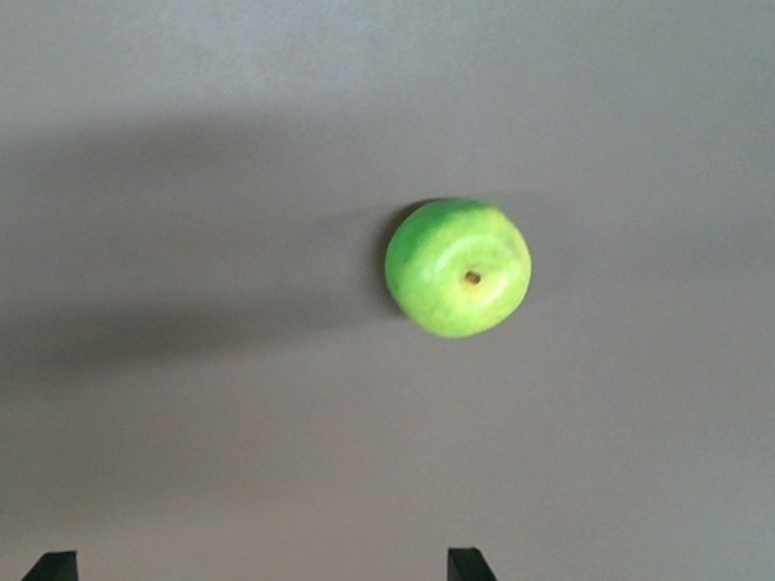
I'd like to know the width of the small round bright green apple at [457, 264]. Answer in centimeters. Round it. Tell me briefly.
It measures about 8 cm.

